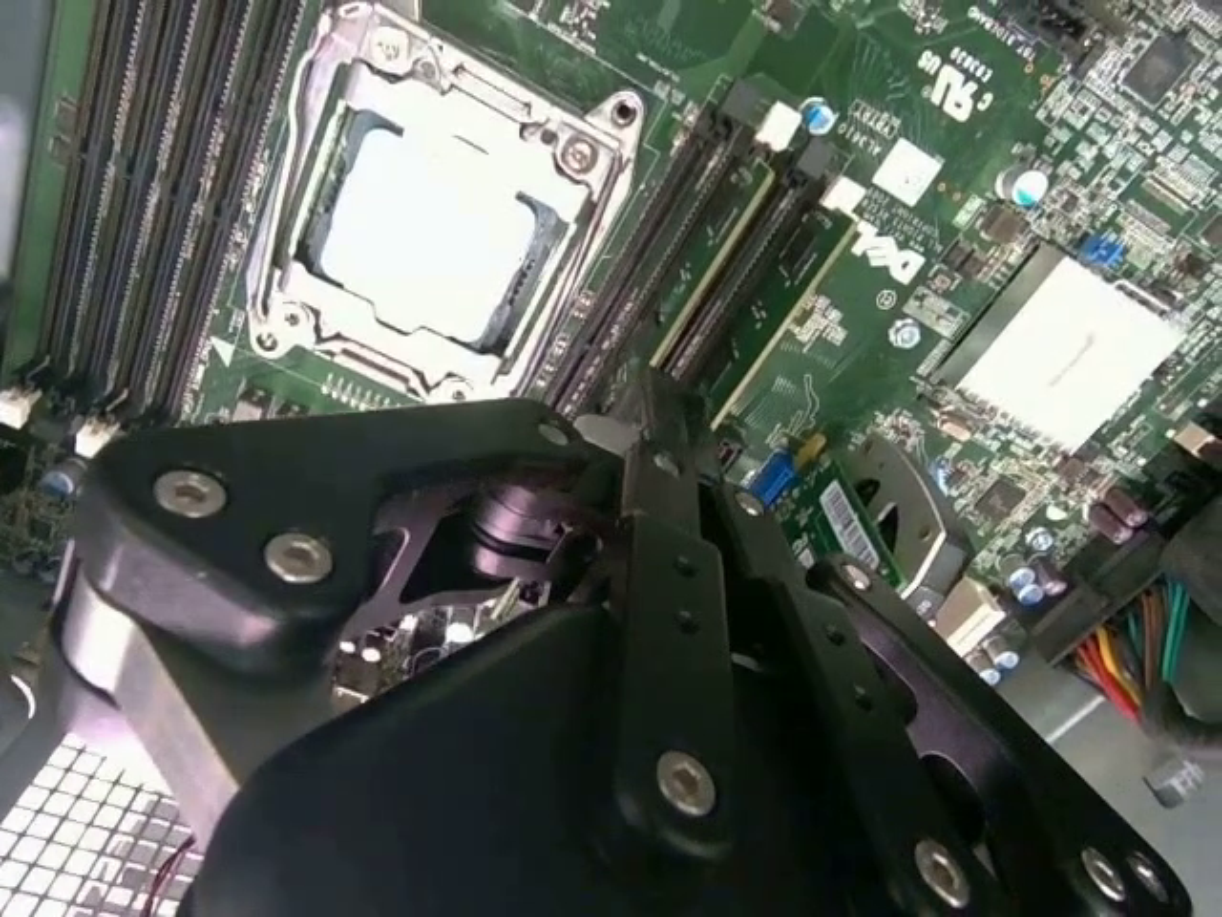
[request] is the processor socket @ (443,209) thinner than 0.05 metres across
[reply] No.
